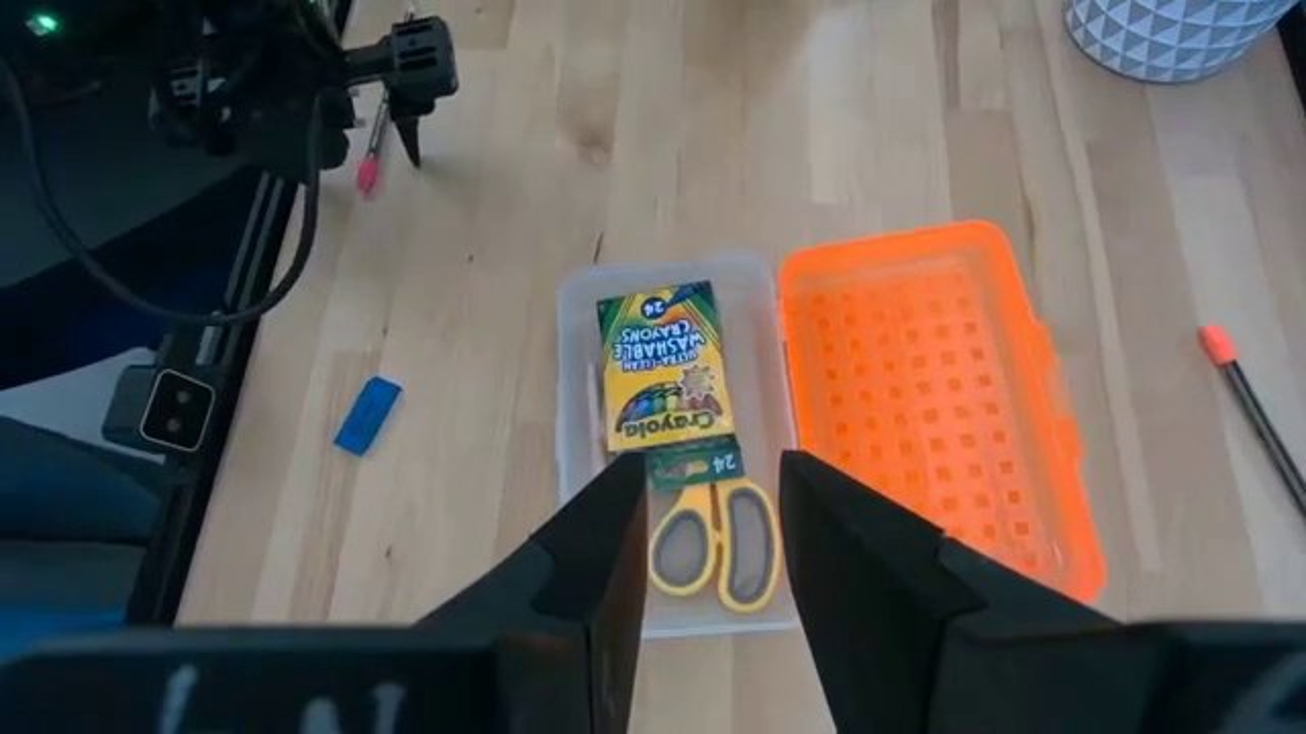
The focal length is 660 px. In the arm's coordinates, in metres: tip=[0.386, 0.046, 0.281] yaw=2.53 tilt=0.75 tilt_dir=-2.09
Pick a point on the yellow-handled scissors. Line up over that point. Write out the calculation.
Yellow-handled scissors: at (713, 535)
Spot straight below the gripper: (712, 589)
Offset right in the image ≈ 0.002 m
Offset up in the image ≈ 0.029 m
Image right, in the arm's axes = (cos(yaw), sin(yaw)) = (cos(2.53), sin(2.53)) = (-0.819, 0.574)
Image up, in the arm's axes = (-sin(yaw), cos(yaw)) = (-0.574, -0.819)
Move = offset right × image right + offset up × image up = 0.002 × (-0.819, 0.574) + 0.029 × (-0.574, -0.819) = (-0.018, -0.023) m
Target = tip + move = (0.386, 0.046) + (-0.018, -0.023) = (0.368, 0.023) m
Distance to move = √((-0.018)² + (-0.023)²) = 0.029 m
Lined up already (within 0.02 m)? 0.029 ≥ 0.02, so no
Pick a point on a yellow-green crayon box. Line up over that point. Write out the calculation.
Yellow-green crayon box: at (664, 368)
Spot straight below the gripper: (712, 589)
Offset right in the image ≈ -0.024 m
Offset up in the image ≈ 0.118 m
Image right, in the arm's axes = (cos(yaw), sin(yaw)) = (cos(2.53), sin(2.53)) = (-0.819, 0.574)
Image up, in the arm's axes = (-sin(yaw), cos(yaw)) = (-0.574, -0.819)
Move = offset right × image right + offset up × image up = -0.024 × (-0.819, 0.574) + 0.118 × (-0.574, -0.819) = (-0.048, -0.110) m
Target = tip + move = (0.386, 0.046) + (-0.048, -0.110) = (0.338, -0.064) m
Distance to move = √((-0.048)² + (-0.110)²) = 0.120 m
Lined up already (within 0.02 m)? 0.120 ≥ 0.02, so no
